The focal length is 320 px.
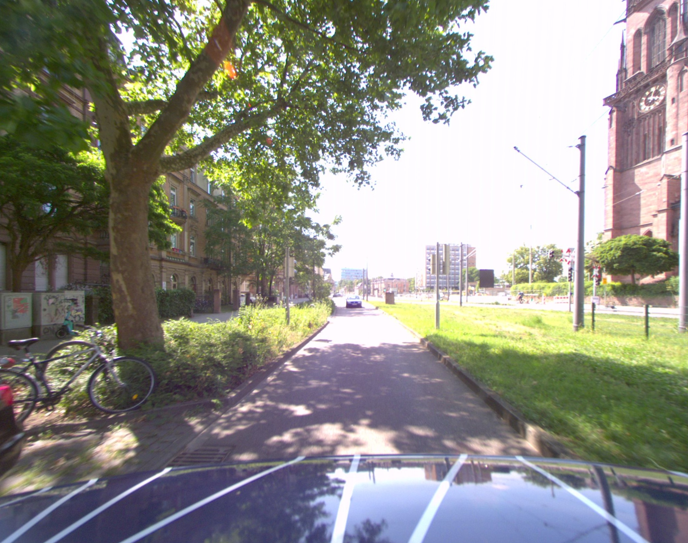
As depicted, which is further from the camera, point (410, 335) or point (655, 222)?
point (655, 222)

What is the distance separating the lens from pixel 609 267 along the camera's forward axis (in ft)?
107

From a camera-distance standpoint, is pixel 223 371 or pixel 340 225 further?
pixel 340 225

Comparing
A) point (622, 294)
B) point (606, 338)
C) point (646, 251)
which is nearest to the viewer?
point (606, 338)

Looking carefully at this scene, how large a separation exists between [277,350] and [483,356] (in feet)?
15.7

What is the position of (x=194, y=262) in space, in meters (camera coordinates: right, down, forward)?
(-14.79, -0.77, 32.09)

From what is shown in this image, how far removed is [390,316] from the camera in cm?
1983

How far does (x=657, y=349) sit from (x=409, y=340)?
663 centimetres

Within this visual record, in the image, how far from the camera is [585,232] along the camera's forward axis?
1143 cm

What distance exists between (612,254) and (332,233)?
97.4 ft

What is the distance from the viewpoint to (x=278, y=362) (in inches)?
283

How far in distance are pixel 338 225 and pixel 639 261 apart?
1239 inches

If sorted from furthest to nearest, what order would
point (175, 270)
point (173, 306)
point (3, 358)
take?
point (175, 270) → point (173, 306) → point (3, 358)

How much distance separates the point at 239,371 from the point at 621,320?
20841 millimetres

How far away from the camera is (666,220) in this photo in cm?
3697

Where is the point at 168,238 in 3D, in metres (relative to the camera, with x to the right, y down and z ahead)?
(-7.09, -1.31, 13.27)

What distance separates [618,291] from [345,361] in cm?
4103

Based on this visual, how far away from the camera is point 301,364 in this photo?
290 inches

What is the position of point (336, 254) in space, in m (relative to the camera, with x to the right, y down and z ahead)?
(-0.77, -1.80, 34.15)

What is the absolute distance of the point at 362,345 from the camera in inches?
383

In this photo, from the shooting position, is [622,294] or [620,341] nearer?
[620,341]

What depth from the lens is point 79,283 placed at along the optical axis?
16329mm

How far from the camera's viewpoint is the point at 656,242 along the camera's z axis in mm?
31358
